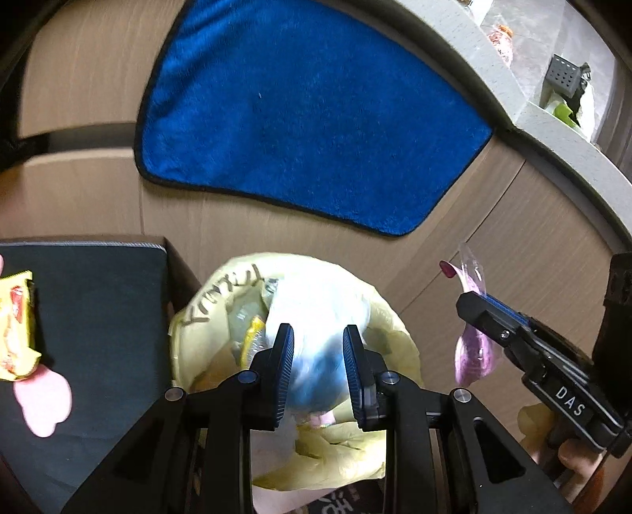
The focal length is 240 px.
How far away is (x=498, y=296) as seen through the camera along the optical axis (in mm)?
273

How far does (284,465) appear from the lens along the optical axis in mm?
120

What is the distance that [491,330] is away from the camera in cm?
11.4

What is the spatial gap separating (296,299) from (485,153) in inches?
13.68

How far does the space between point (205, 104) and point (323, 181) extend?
0.137 meters

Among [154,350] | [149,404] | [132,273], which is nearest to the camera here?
[149,404]

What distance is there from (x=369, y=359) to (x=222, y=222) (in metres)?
0.205

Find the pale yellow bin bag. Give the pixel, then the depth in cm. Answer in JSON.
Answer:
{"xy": [399, 339], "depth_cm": 24.9}

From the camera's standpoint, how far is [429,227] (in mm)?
368

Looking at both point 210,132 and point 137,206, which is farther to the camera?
point 137,206

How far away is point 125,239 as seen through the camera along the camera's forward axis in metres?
0.191

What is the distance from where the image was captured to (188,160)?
0.548ft

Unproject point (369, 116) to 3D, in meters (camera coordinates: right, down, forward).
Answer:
(0.047, -0.139, 0.190)

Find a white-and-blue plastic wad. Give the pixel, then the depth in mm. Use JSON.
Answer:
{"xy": [316, 355], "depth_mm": 135}

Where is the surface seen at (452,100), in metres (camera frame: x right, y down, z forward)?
(0.149, -0.185, 0.192)

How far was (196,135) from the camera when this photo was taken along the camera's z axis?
6.05 inches

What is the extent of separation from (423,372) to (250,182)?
40.5 centimetres

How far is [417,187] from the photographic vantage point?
0.916 ft
